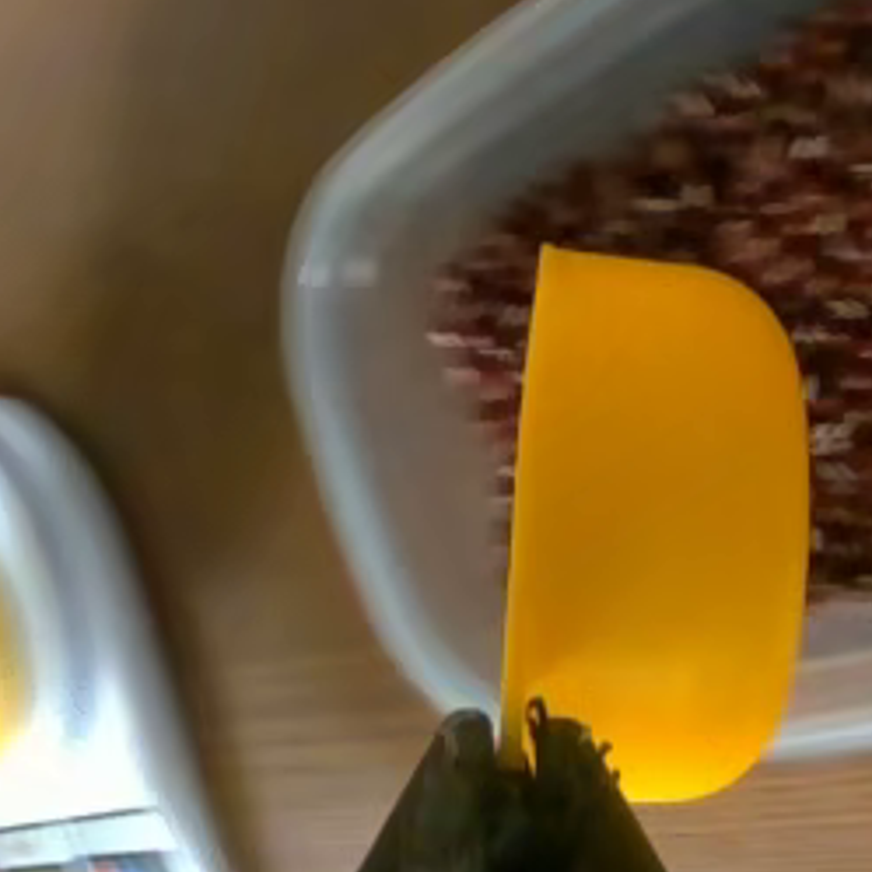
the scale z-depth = 40.5cm
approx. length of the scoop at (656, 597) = 5.6cm
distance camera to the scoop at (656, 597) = 10.9cm
